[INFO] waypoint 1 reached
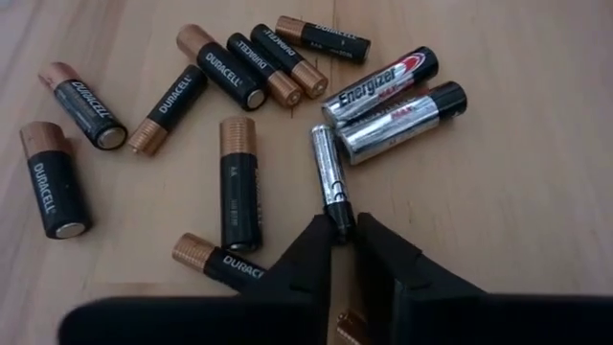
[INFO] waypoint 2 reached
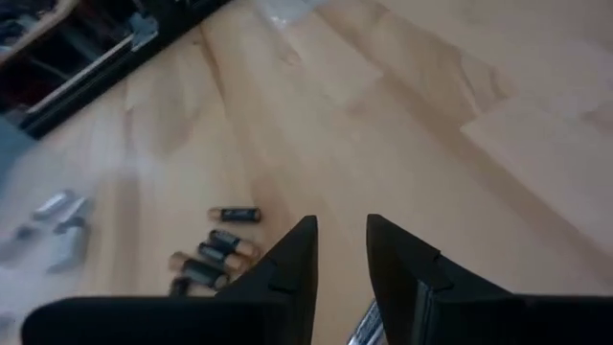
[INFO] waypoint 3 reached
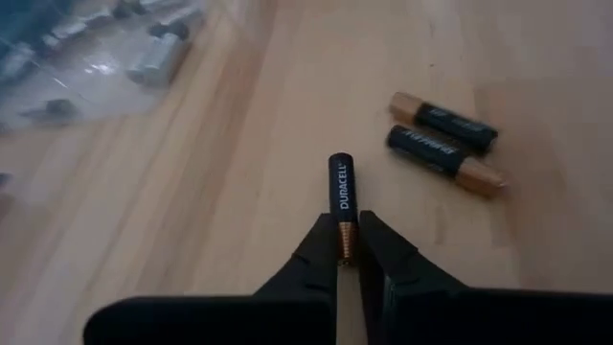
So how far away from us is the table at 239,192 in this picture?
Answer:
13.9 centimetres.
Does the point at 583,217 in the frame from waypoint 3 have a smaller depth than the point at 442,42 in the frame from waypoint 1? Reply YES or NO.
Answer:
YES.
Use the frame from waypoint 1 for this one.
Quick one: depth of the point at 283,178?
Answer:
11.8 centimetres.
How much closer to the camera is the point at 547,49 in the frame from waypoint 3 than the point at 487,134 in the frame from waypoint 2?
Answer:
4.5 centimetres.
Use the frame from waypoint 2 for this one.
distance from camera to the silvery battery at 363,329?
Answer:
15.0 centimetres.
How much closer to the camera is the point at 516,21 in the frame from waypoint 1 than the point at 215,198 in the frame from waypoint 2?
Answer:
11.1 centimetres.
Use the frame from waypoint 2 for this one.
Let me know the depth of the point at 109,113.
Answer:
45.0 centimetres.
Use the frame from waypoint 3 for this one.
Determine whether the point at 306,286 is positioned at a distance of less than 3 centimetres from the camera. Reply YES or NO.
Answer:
NO.
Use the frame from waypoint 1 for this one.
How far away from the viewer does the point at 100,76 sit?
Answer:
14.4 centimetres.
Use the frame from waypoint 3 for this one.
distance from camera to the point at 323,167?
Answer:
13.4 centimetres.
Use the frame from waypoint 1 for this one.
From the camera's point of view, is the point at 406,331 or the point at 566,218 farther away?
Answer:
The point at 566,218.
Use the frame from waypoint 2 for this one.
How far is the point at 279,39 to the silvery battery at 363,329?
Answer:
30.9 centimetres.
